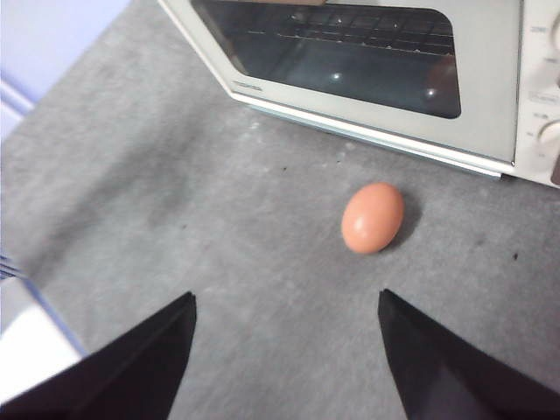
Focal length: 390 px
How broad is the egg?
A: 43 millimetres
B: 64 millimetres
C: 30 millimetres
A
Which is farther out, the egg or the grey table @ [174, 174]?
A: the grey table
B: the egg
A
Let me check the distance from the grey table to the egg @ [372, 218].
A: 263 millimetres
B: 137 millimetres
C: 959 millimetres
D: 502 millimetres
A
